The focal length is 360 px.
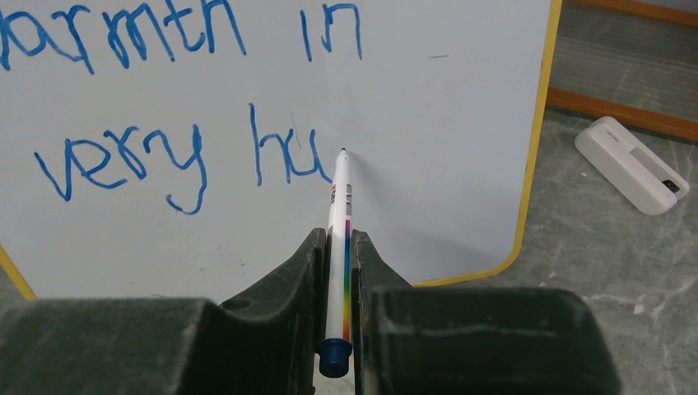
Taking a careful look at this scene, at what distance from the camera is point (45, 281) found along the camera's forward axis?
0.23m

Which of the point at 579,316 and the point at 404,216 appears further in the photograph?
the point at 404,216

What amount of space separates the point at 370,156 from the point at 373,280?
13.7 centimetres

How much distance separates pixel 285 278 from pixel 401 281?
3.1cm

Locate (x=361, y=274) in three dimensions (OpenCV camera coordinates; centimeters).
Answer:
(0.2, 2.1, 9.7)

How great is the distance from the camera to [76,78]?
0.18 metres

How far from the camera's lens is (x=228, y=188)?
8.63 inches

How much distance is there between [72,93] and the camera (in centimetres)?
18.2

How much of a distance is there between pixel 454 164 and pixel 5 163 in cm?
25.9

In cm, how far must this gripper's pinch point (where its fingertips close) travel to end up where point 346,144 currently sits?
8.3

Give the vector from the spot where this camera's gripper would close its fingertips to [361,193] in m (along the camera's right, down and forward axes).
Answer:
(0.010, -0.020, 0.084)

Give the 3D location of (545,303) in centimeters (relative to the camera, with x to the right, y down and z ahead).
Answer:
(1.8, 1.0, 3.5)

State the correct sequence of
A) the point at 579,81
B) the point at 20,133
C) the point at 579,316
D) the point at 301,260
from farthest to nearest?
the point at 579,81 → the point at 20,133 → the point at 301,260 → the point at 579,316

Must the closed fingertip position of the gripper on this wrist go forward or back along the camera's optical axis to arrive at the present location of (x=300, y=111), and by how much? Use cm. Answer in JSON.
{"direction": "forward", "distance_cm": 5.3}

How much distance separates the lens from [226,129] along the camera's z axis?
0.20m

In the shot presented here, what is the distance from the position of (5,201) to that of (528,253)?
383 mm

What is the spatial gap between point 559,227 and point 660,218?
107 millimetres

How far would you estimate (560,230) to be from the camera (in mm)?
337

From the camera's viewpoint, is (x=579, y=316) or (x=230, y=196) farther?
(x=230, y=196)

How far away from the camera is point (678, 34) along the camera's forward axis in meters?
0.44

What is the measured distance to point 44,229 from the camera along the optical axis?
214 millimetres

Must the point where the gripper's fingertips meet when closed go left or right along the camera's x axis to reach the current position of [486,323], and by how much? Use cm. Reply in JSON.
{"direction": "right", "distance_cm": 1.8}

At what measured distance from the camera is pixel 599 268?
32.4 centimetres

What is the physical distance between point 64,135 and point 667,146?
53.1 centimetres

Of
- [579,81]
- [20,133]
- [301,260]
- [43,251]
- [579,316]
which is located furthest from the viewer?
[579,81]

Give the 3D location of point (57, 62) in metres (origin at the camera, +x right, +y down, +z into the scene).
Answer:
(-0.148, -0.066, 0.175)

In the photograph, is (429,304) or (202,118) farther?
(202,118)
